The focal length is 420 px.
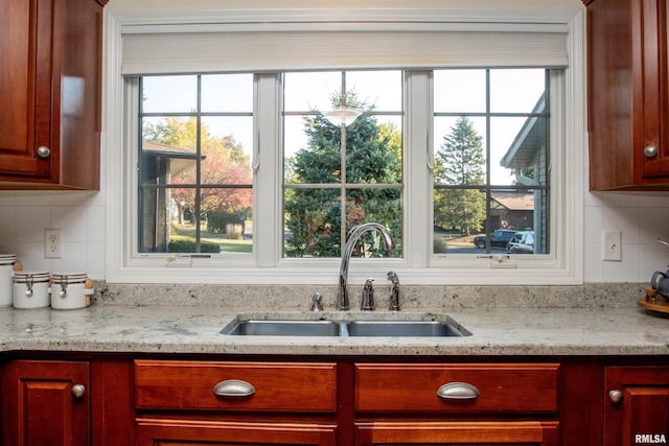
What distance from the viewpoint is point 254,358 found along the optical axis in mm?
1206

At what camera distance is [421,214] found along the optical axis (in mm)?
1784

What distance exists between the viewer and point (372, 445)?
118 cm

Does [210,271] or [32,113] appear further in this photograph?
[210,271]

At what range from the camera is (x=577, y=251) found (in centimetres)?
171

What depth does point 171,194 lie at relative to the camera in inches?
73.1

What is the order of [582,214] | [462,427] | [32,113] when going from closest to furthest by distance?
[462,427]
[32,113]
[582,214]

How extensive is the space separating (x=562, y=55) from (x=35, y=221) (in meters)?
2.32

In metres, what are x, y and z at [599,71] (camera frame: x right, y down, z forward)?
(1.04, -0.59, 1.64)

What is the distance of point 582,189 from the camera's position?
1.72 m

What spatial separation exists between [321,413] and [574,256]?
4.00 feet

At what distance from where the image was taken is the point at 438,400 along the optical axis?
118 centimetres

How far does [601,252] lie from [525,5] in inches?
42.1

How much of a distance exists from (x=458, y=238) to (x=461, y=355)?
725 millimetres

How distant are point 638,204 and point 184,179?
1.93m

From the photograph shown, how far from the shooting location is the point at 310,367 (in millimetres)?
1190

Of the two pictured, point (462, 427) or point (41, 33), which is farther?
point (41, 33)

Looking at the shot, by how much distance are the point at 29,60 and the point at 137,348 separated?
106 cm

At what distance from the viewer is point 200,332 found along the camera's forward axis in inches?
51.3

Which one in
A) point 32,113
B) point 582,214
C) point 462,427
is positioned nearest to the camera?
point 462,427

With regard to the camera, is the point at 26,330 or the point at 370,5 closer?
the point at 26,330

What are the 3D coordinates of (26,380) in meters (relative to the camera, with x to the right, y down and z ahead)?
(-0.91, 0.46, 1.23)

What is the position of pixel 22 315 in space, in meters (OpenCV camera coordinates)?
(-1.12, 0.33, 1.51)
